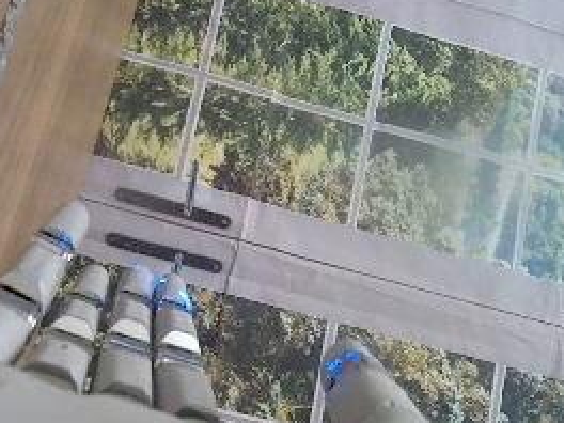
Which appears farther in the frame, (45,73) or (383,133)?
(383,133)

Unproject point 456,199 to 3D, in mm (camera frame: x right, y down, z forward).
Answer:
(194, -8, 603)

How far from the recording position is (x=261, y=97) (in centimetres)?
56.9

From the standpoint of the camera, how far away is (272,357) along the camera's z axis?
50.4 cm

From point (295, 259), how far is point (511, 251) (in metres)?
0.256

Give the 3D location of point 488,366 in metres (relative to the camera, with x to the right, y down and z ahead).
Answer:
(0.227, 0.165, 0.570)

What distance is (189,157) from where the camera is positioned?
1.735 feet

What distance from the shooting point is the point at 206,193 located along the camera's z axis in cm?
52.3

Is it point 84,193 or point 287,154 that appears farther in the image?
point 287,154

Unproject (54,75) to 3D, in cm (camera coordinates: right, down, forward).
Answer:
(-15.8, -8.7, 32.3)

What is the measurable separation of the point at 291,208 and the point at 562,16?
1.368 feet

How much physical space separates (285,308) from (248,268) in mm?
57

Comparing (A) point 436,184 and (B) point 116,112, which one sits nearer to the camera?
(B) point 116,112

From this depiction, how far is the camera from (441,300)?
1.875ft

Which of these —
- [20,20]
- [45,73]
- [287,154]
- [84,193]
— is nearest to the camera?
[20,20]

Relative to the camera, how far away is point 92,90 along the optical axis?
440 mm

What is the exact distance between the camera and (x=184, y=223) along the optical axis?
509mm

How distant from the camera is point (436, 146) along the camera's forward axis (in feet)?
2.008

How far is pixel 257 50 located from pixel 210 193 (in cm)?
16.8

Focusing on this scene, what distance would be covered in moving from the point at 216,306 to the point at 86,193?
0.584ft

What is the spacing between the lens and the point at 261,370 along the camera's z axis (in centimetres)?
49.7

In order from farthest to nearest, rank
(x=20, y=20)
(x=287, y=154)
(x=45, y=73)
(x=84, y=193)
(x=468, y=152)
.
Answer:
(x=468, y=152) → (x=287, y=154) → (x=84, y=193) → (x=45, y=73) → (x=20, y=20)

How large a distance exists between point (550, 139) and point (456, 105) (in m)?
0.121
